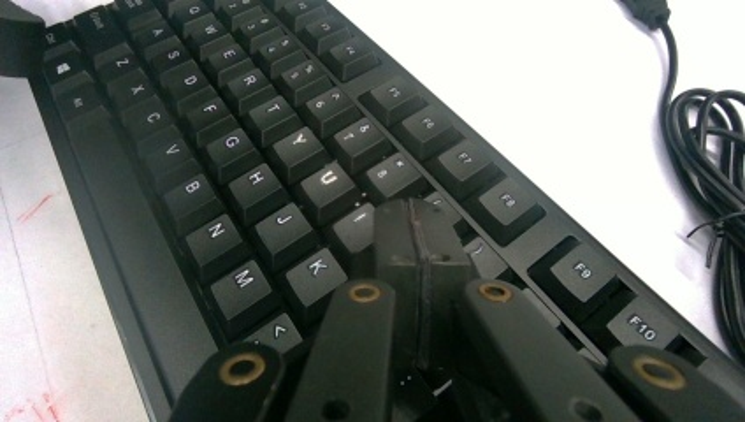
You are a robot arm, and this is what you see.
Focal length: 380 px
Considering only horizontal position, should the black keyboard at column 241, row 123 be moved right or left to be centred in the frame?
a) left b) right
Answer: b)
Say whether the key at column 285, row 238 appears up or down from the black keyboard at column 241, row 123 in the image.
a) down b) up
Answer: a)
Is the key narrow enough to fit between gripper fingers that open to 3 centimeters?
a) No b) Yes
Answer: b)
